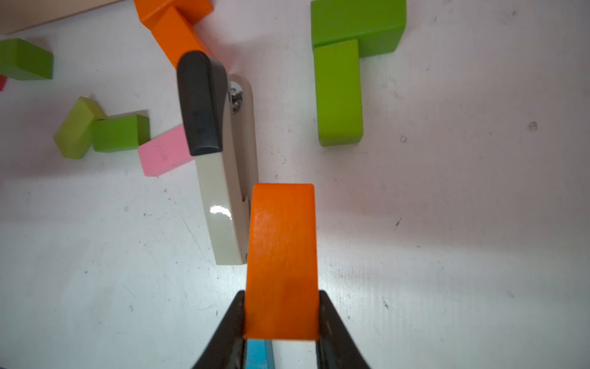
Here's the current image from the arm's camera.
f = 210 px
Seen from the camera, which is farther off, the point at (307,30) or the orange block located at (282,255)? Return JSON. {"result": "point at (307,30)"}
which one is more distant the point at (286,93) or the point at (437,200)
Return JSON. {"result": "point at (286,93)"}
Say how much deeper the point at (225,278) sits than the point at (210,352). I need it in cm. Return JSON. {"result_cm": 13.7}
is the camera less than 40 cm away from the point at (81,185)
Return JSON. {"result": true}
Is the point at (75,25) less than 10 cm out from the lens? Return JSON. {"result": false}
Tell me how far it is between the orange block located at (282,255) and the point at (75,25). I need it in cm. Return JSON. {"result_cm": 35.9}
